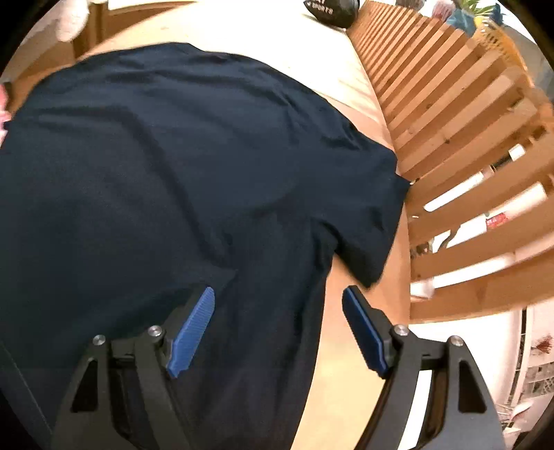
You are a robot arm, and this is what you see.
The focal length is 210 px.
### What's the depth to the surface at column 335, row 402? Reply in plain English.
Close to 15.4 cm.

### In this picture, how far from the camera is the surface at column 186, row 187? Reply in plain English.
17.4 cm, roughly.

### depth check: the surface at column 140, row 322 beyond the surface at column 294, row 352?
no

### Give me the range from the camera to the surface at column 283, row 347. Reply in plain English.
I'd say 15.8 cm.

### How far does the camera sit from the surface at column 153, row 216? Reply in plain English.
Somewhere near 15.5 cm.

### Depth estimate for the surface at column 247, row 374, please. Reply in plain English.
It's about 14.1 cm away.

